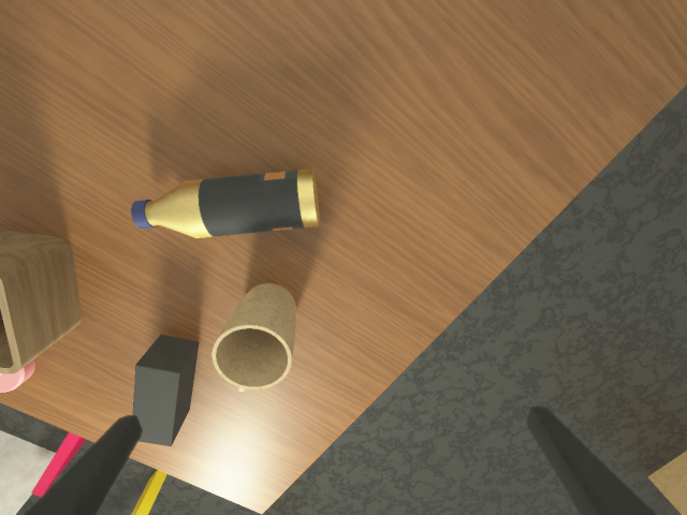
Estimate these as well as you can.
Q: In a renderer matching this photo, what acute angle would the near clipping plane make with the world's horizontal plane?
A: 21 deg
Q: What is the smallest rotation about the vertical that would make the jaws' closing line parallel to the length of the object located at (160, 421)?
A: 75 deg
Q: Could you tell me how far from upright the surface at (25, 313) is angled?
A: 0 deg
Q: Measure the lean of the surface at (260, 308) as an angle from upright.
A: 2 deg
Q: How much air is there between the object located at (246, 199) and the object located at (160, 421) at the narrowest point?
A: 15.7 cm
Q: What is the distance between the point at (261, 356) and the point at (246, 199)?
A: 18.8 cm
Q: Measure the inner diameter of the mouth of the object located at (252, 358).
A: 7.2 cm
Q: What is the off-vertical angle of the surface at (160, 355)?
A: 0 deg
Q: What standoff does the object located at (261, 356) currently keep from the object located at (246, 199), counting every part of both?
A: 7.4 cm
